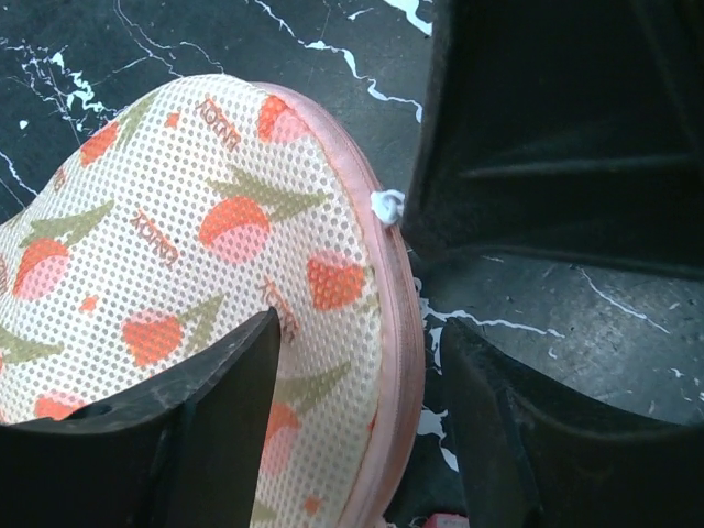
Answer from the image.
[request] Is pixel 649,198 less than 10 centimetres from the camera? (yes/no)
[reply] yes
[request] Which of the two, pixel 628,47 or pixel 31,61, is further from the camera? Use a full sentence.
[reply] Out of pixel 628,47 and pixel 31,61, the one further from the camera is pixel 31,61.
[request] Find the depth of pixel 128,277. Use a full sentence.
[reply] The picture puts pixel 128,277 at a depth of 17.6 centimetres.
